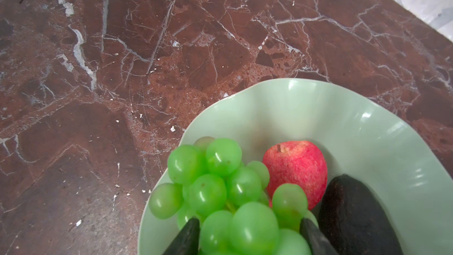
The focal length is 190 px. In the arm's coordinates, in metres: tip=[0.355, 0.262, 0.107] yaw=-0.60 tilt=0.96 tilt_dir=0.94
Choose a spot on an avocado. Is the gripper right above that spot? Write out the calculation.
Avocado: at (360, 229)
Where the gripper would land: (241, 226)
Error right in the image ≈ 0.084 m
Error up in the image ≈ -0.003 m
Image right, in the arm's axes = (cos(yaw), sin(yaw)) = (cos(-0.60), sin(-0.60)) = (0.825, -0.565)
Image up, in the arm's axes = (-sin(yaw), cos(yaw)) = (0.565, 0.825)
Move = error right · image right + error up · image up = 0.084 · (0.825, -0.565) + (-0.003) · (0.565, 0.825) = (0.068, -0.050) m
Goal = tip + move = (0.355, 0.262) + (0.068, -0.050) = (0.423, 0.212) m
Distance to move = √(0.068² + (-0.050)²) = 0.084 m
Lined up (within 0.02 m)? 0.084 ≥ 0.02, so no
